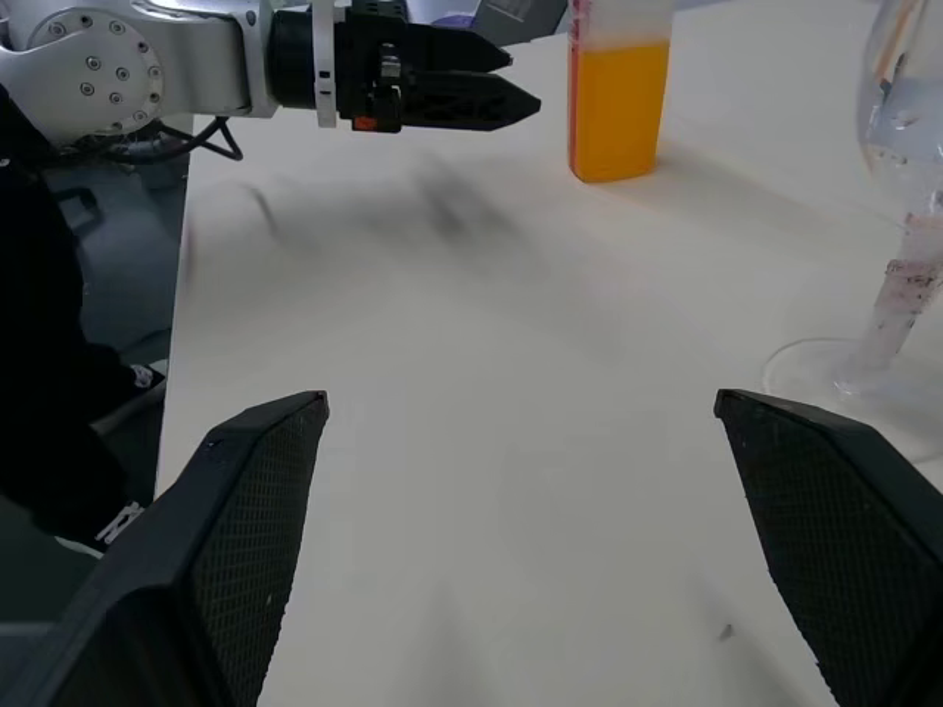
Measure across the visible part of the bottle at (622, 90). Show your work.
Actual size ≈ 6.1 cm
Edge pixels: (569, 87), (663, 93)
Size in pixels = sqrt((663 - 569)^2 + (93 - 87)^2) = 94 px
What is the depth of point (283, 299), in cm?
31.1
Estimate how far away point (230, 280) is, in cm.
33.0
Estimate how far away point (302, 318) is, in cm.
29.8
